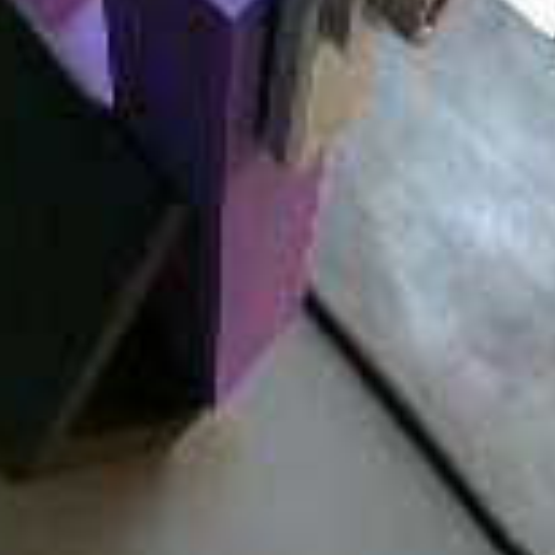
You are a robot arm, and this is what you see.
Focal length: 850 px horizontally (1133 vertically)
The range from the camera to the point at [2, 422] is 15 cm.
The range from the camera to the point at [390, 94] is 43 cm.
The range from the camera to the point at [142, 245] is 14 cm.
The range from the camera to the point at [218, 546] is 19 cm.
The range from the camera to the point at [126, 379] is 19 cm.
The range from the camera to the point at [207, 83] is 13 cm.
